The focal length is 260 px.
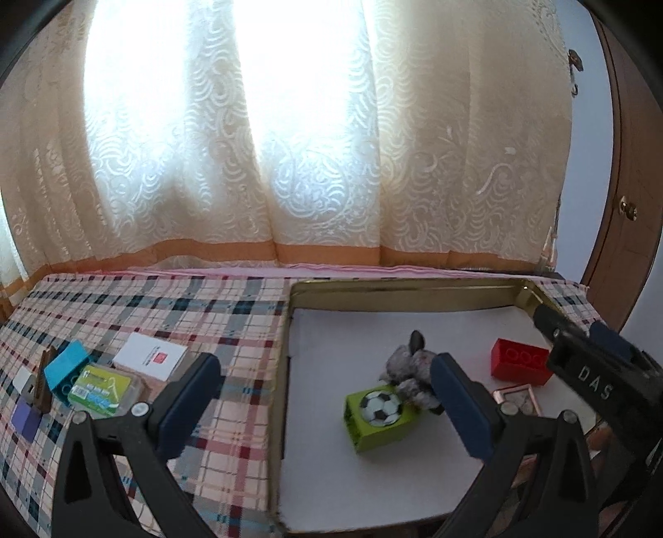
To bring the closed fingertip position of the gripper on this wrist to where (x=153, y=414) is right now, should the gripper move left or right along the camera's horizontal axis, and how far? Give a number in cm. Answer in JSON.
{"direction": "left", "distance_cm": 5.4}

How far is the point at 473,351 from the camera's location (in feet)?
0.689

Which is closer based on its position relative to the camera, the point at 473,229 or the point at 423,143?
the point at 423,143

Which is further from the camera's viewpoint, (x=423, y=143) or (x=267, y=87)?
(x=423, y=143)

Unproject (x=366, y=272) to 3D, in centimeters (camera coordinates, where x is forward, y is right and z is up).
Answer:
(33.4, 5.6, 1.5)

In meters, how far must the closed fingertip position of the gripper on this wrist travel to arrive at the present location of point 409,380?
0.058

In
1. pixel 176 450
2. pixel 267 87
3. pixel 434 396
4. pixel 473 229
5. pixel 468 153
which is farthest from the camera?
pixel 473 229

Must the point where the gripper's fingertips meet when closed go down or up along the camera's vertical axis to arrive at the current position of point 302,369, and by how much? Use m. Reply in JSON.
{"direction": "down", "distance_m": 0.036}

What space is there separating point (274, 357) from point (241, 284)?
12.8 cm

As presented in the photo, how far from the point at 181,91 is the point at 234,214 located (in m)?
0.185

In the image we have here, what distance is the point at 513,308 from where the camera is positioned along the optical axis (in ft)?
0.823

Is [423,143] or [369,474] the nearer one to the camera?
[369,474]

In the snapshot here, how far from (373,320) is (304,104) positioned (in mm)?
238

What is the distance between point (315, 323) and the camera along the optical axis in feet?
0.781

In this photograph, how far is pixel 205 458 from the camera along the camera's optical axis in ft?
0.438

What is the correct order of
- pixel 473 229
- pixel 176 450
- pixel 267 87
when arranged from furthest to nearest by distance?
pixel 473 229 → pixel 267 87 → pixel 176 450

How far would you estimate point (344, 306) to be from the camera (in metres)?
0.249

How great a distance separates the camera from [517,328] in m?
0.226

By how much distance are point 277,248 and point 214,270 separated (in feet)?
0.317

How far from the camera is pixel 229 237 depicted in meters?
0.326

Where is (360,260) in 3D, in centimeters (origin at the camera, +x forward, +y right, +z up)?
(34.6, 5.0, 3.1)

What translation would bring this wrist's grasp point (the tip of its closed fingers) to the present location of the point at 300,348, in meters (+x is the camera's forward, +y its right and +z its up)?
(0.086, -0.020, -0.023)

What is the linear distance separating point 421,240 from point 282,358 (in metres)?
0.250

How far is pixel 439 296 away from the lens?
0.247 metres

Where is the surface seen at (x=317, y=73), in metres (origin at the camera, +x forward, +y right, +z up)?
(0.197, -0.007, 0.218)

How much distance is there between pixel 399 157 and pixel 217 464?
1.154ft

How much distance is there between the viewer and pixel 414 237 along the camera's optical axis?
32.4 cm
